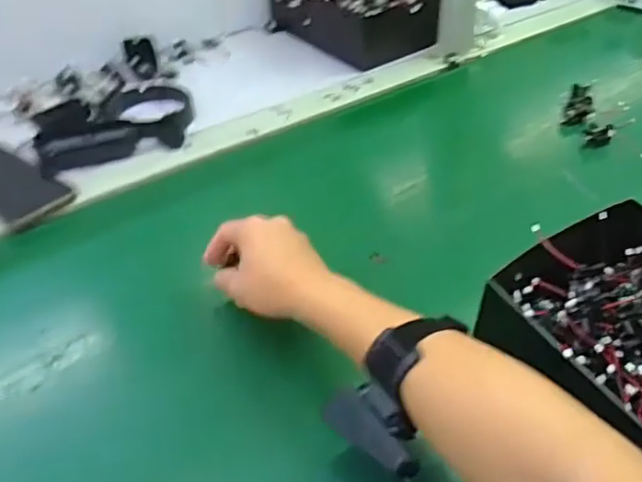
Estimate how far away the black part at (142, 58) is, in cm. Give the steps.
Edges: (136, 36), (145, 79)
Actual span ≈ 6.2 cm
Apparent span = √((145 - 136)² + (79 - 36)²) = 44 px
Focal length ≈ 640 px
Distance from the camera = focal length · actual span / apparent span = 640 · 6.2 / 44 = 90.2 cm
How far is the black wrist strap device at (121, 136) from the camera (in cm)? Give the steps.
Edges: (33, 145), (193, 108)
Actual span ≈ 19.7 cm
Apparent span = √((193 - 33)² + (145 - 108)²) = 164 px
Distance from the camera = focal length · actual span / apparent span = 640 · 19.7 / 164 = 76.9 cm
